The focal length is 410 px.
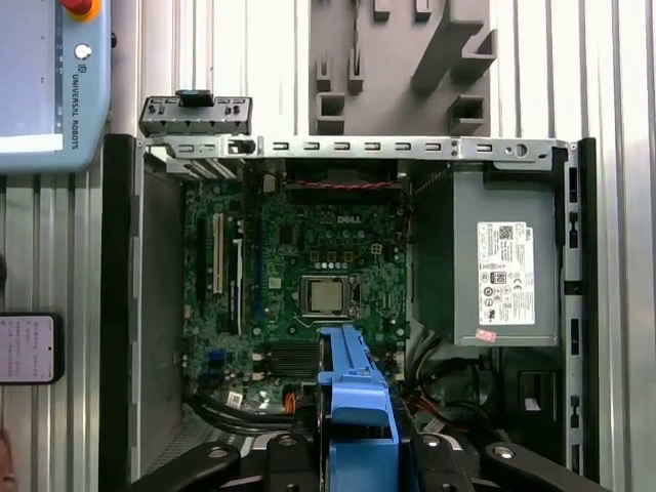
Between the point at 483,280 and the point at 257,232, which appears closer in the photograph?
the point at 483,280

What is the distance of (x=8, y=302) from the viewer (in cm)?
45.6

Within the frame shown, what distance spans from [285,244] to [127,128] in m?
0.227

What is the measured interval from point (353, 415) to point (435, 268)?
25.8 cm

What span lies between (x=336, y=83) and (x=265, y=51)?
92 mm

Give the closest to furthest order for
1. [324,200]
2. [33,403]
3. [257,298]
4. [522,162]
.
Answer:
[522,162] < [324,200] < [257,298] < [33,403]

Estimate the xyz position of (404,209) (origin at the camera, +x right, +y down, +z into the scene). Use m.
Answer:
(0.084, -0.046, 0.446)

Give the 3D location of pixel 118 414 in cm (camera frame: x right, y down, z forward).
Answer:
(-14.9, 11.6, 28.4)

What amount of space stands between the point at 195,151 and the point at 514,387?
15.21 inches

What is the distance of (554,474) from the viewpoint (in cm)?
9.5

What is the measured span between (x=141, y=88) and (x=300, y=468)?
486 mm

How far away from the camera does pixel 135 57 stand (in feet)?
1.522

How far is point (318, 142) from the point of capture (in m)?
0.291

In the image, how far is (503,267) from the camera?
0.305 meters

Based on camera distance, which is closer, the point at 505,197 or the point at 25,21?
the point at 505,197

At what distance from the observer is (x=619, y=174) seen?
468mm

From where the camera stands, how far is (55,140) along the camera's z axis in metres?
0.425

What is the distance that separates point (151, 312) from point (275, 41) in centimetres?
33.2

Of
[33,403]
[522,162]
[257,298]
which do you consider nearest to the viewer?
[522,162]

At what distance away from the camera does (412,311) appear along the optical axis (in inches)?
17.61

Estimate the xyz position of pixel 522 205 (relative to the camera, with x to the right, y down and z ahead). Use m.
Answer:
(0.147, -0.035, 0.306)

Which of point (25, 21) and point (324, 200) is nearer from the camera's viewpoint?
point (324, 200)

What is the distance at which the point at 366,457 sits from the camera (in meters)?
0.114
